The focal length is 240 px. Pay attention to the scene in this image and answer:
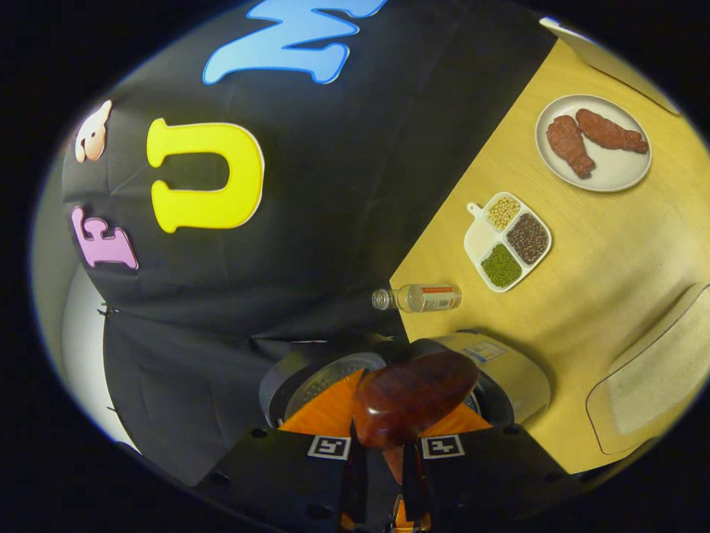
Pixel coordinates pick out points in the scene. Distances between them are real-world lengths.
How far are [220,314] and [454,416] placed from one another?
901 mm

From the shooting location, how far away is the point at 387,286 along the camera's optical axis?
2.617 feet

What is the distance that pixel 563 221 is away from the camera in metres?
0.246

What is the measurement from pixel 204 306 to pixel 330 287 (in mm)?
492

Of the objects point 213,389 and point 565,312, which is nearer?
point 565,312

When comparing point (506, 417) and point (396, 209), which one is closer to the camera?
point (506, 417)

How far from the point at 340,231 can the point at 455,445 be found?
1.877 ft

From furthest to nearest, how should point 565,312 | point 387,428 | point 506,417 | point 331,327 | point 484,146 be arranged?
point 331,327 > point 484,146 > point 565,312 > point 506,417 > point 387,428

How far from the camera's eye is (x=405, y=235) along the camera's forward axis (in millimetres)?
627

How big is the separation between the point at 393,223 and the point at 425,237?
0.099 m

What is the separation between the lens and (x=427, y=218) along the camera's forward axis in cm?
58.9

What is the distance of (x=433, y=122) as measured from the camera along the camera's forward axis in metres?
0.383

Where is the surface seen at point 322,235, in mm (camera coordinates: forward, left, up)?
(592, 84, 90)

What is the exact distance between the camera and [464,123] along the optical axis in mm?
381

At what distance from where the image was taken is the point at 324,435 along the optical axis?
2.52 inches

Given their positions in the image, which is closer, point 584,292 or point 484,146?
point 584,292

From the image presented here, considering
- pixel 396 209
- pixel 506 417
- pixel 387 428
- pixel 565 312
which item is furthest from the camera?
pixel 396 209

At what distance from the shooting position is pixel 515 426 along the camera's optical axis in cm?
5.3

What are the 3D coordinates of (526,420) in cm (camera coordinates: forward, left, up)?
(17.7, -21.0, -22.4)

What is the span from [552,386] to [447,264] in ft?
1.244

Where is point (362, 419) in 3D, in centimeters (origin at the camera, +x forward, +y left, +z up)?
(7.2, -0.1, -6.4)

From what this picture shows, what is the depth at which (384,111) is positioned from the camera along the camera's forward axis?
36.5cm

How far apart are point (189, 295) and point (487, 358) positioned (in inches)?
35.11
